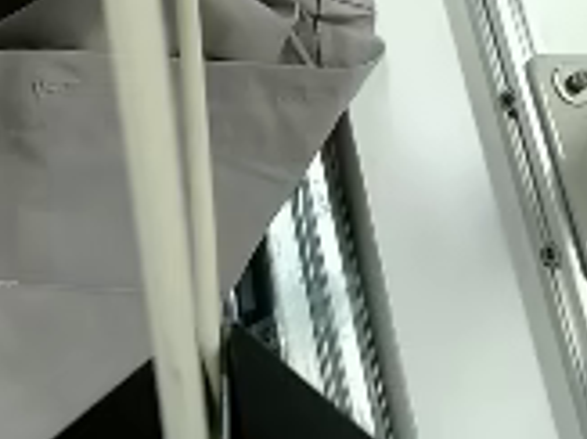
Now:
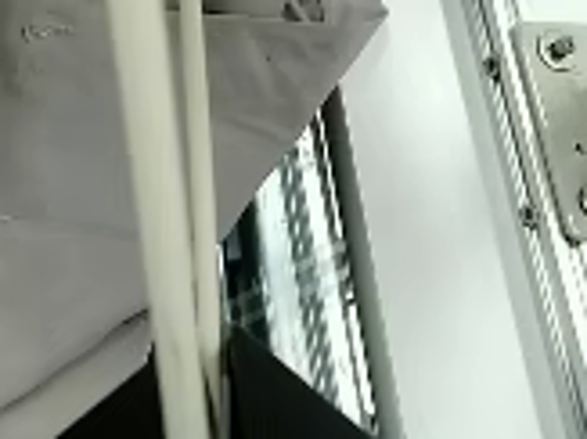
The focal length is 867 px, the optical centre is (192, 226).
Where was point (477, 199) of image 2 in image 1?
[495, 240]
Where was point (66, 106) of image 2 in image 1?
[73, 162]
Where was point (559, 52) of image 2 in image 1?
[577, 85]
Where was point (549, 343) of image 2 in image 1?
[574, 383]
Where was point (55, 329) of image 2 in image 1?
[67, 395]
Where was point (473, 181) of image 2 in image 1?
[491, 221]
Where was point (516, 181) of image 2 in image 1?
[537, 221]
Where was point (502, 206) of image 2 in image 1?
[522, 245]
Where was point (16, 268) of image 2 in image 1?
[25, 333]
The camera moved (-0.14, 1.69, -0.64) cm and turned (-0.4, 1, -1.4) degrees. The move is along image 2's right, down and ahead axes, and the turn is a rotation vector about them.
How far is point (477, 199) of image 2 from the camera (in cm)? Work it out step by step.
In image 1: (495, 240)
Lens distortion: small
Corrected for the turn = (495, 240) rotated by (0.4, -1, 1.4) degrees = (478, 241)
Parallax in y = 241 - 199 = 42 px
Pixels from centre = 241 - 226 = 15 px
Depth = (focal length * move down - pixels from centre * move ahead) / parallax = (867 * 1.69 - 15 * (-0.64)) / 42 = (1465.23 - (-9.6)) / 42 = 1474.83 / 42 = 35.1 cm
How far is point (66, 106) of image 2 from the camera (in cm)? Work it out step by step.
In image 1: (73, 162)
Lens distortion: small
Corrected for the turn = (73, 162) rotated by (0.4, -1, 1.4) degrees = (59, 153)
Parallax in y = 153 - 106 = 47 px
Pixels from centre = 153 - 226 = -73 px
Depth = (focal length * move down - pixels from centre * move ahead) / parallax = (867 * 1.69 - (-73) * (-0.64)) / 47 = (1465.23 - 46.72) / 47 = 1418.51 / 47 = 30.2 cm
